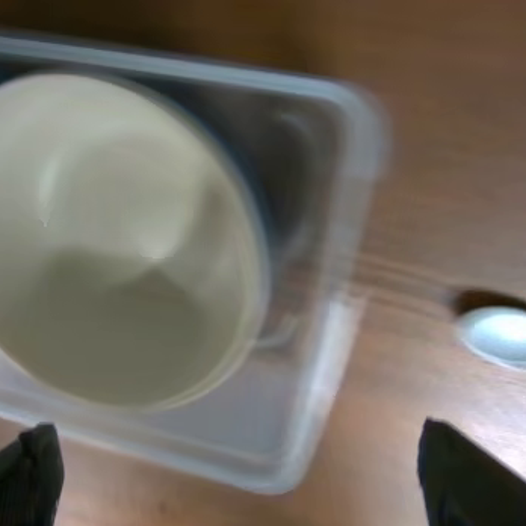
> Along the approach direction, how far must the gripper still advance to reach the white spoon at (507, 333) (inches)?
6.5 inches from the fingertips.
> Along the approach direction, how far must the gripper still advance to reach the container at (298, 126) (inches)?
7.9 inches from the fingertips.
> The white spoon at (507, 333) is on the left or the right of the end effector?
Right, judging by the image.
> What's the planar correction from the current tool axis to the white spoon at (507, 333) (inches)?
Shift 6.1 inches to the right and 3.0 inches down.
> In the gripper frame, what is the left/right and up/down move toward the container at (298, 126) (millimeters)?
The alignment correction needed for the container at (298, 126) in the gripper's own frame is 36 millimeters to the right and 32 millimeters up.
